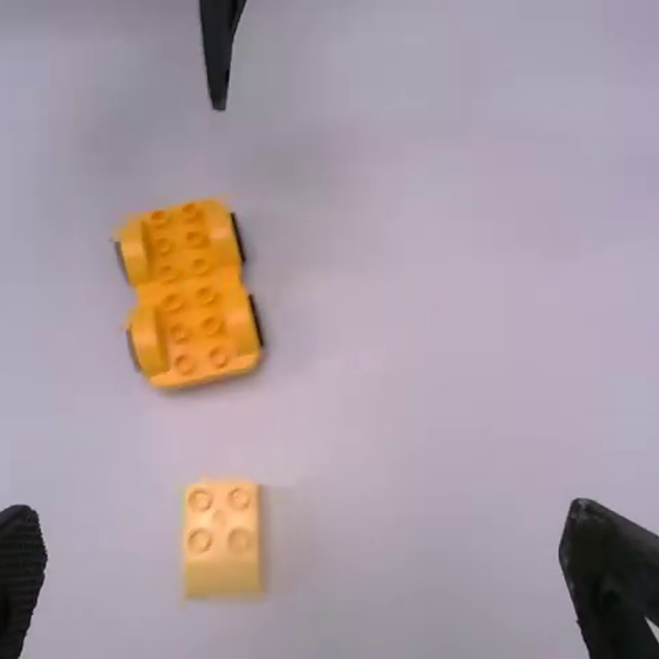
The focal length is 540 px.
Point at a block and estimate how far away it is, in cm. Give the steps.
Pixel: (223, 540)
Edges: (221, 481), (223, 596)
Size in pixels = sqrt((223 - 221)^2 + (596 - 481)^2) = 115 px
True size: about 4.6 cm
Distance = focal length * true size / size in pixels = 540 * 4.6 / 115 = 21.6 cm
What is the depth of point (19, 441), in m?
0.254
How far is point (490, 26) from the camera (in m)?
0.342
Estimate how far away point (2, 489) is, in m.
0.247
